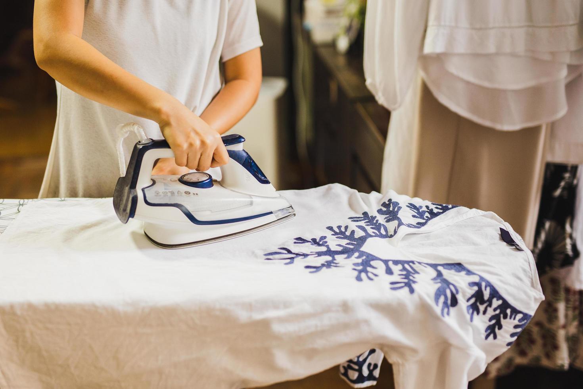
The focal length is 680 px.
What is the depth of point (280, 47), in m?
3.023
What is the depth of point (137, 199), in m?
1.053
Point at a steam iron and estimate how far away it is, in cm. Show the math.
Location: (195, 196)
Edge pixels: (116, 184), (293, 210)
Size in pixels = √((293 - 116)² + (210 - 184)²) = 179 px
Physical size ≈ 28.9 cm
Depth = focal length · physical size / size in pixels = 680 · 28.9 / 179 = 109.8 cm
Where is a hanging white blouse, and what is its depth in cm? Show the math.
Location: (495, 99)
Edge pixels: (424, 80), (564, 112)
Size in pixels = √((564 - 424)² + (112 - 80)²) = 144 px
Physical size ≈ 28.0 cm
Depth = focal length · physical size / size in pixels = 680 · 28.0 / 144 = 132.2 cm
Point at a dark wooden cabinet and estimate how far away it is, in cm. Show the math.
Location: (345, 122)
Edge pixels: (331, 45), (357, 189)
Size in pixels = √((357 - 331)² + (189 - 45)²) = 146 px
Physical size ≈ 46.8 cm
Depth = focal length · physical size / size in pixels = 680 · 46.8 / 146 = 218.0 cm
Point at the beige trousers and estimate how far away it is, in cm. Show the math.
Location: (464, 161)
Edge pixels: (389, 130), (539, 192)
Size in pixels = √((539 - 389)² + (192 - 130)²) = 162 px
Physical size ≈ 33.7 cm
Depth = focal length · physical size / size in pixels = 680 · 33.7 / 162 = 141.5 cm
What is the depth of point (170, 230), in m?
1.079
